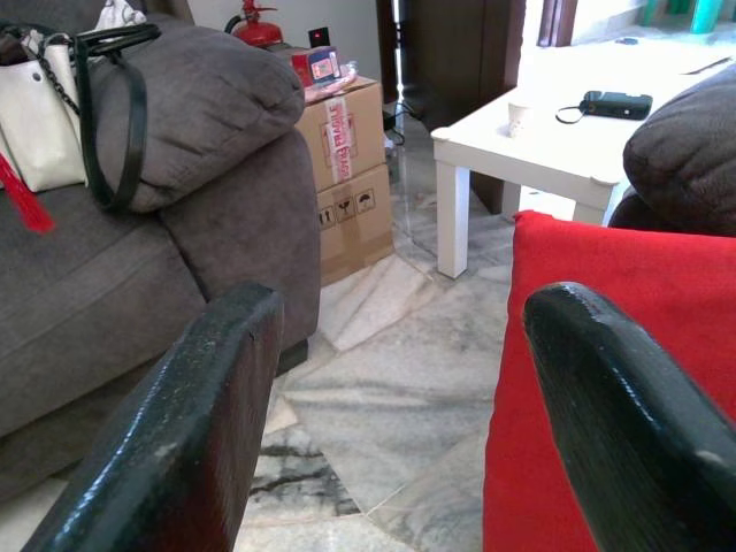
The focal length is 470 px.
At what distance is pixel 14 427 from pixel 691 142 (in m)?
0.79

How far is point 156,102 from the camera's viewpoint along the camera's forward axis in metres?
0.53

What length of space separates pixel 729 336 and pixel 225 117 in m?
0.51

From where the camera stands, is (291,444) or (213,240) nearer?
(213,240)

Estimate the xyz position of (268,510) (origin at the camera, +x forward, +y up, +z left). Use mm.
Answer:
(685, -357, 150)

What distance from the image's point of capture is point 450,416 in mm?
766

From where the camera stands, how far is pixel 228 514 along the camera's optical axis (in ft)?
0.22

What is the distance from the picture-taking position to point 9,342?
0.52 metres

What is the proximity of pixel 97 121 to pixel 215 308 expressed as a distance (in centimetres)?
61.3

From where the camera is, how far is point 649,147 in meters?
0.38

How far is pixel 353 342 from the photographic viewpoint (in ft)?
2.96

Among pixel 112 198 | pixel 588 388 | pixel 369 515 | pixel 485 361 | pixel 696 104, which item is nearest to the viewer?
pixel 588 388

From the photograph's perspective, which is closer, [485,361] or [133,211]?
[133,211]

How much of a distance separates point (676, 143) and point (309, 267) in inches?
20.71

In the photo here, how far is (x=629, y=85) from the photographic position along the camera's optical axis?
0.95 meters

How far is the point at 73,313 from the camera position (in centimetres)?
54.1

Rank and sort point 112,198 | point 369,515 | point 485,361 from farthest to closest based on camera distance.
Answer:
point 485,361 > point 369,515 > point 112,198

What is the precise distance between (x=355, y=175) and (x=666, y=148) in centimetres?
63.8

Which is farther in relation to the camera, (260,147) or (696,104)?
(260,147)

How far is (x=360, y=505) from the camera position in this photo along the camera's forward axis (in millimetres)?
678

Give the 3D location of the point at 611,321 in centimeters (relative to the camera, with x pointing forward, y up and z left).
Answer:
(7.6, -0.8, -4.0)

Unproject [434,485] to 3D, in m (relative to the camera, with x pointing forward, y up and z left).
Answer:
(0.686, -0.321, -0.097)

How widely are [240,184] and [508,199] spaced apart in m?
0.73
